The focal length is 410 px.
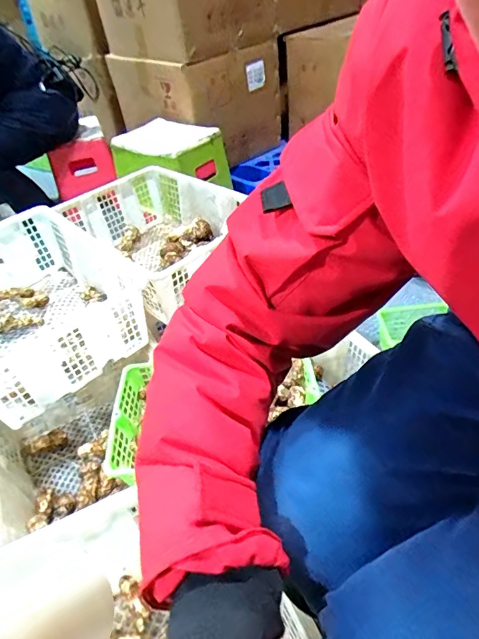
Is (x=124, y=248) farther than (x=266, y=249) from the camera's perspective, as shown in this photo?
Yes

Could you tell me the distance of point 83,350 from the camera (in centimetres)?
72.4

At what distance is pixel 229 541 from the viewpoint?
0.777 feet

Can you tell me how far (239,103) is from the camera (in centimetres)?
139.6

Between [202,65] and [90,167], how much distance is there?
1.893ft

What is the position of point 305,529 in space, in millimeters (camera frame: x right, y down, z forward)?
(45, 142, 273)

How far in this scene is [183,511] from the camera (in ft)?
0.854

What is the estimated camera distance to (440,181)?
7.28 inches

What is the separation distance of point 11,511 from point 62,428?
0.236 m

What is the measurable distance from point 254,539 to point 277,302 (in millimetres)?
159

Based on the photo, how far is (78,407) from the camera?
91.9 centimetres

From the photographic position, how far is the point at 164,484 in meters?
0.287

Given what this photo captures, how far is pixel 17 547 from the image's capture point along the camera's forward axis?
16.44 inches

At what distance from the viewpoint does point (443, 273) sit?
20.4cm

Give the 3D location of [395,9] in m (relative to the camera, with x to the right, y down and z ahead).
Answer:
(0.074, -0.147, 0.192)

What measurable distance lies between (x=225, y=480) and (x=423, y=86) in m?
0.245

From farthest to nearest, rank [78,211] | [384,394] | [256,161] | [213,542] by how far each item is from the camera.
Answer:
[256,161] → [78,211] → [384,394] → [213,542]

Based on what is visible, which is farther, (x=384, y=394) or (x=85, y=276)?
(x=85, y=276)

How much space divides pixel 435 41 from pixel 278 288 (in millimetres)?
163

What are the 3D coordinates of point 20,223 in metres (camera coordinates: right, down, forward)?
(-0.504, -0.220, 0.934)

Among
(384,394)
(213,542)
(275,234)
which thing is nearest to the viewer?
(213,542)

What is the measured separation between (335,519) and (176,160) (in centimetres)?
110.2

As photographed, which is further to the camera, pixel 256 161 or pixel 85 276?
pixel 256 161
